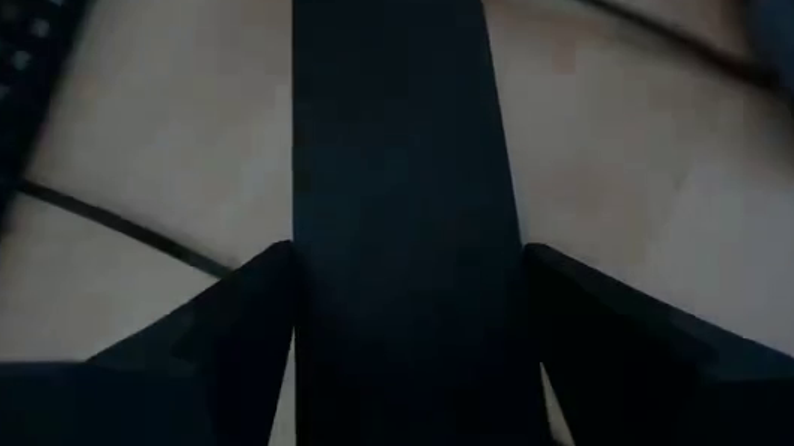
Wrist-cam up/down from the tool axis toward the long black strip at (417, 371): down
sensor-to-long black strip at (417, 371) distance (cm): 9
